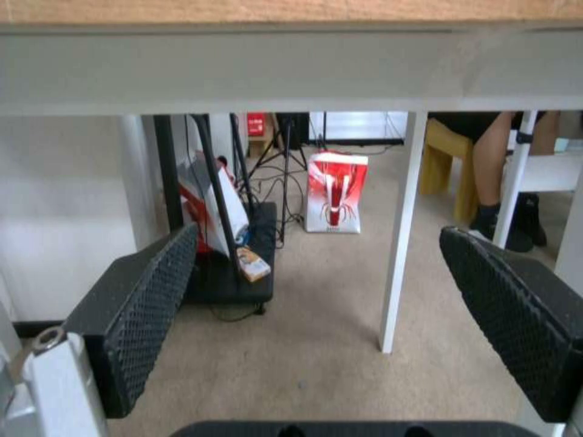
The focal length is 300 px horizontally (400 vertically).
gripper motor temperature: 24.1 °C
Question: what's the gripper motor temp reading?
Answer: 24.1 °C

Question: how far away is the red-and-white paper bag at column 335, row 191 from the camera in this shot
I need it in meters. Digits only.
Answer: 1.459

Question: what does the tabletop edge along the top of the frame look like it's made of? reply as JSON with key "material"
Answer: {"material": "wood"}

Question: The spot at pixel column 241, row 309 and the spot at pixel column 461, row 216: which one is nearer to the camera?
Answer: spot at pixel column 241, row 309

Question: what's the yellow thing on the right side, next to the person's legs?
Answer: a yellow stool or chair

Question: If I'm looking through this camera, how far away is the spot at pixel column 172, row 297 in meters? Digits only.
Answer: 0.094

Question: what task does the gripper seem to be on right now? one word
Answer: unclear

